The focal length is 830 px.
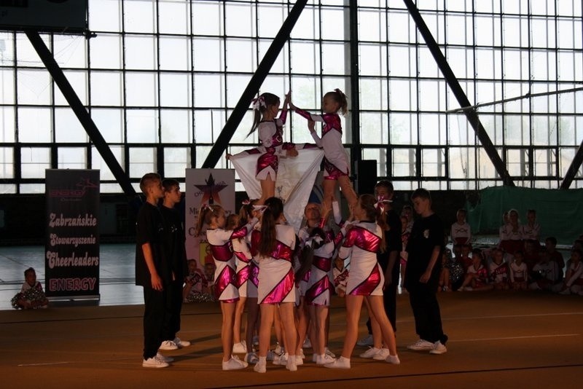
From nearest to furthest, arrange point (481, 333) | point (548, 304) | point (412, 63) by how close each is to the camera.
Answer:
point (481, 333), point (548, 304), point (412, 63)

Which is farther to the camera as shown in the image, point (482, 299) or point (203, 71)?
point (203, 71)

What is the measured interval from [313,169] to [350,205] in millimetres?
724

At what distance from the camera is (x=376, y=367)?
7.34 metres

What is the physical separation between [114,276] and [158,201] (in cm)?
940

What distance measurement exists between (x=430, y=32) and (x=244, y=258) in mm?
24558

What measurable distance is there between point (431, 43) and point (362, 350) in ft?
75.3

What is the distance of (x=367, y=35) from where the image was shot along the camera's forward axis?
31.8 metres

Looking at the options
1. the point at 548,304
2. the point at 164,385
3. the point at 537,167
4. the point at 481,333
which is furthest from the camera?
the point at 537,167

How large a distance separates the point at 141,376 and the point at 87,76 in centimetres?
2313

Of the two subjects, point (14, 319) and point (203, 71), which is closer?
point (14, 319)

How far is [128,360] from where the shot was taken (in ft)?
25.6

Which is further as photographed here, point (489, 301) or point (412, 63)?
point (412, 63)

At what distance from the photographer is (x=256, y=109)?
8297mm

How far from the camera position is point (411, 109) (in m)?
32.1

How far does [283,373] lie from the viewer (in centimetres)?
710

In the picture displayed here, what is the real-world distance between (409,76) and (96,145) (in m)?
12.6

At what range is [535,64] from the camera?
33.4m

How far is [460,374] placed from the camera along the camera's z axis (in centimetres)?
696

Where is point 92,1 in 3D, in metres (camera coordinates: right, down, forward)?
(-6.90, -6.73, 28.78)

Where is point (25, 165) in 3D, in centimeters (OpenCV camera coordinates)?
(-925, -100, 2877)

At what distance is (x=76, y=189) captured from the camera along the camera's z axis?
12.6 meters

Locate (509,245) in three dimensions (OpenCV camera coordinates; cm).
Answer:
(385, 91, 1459)
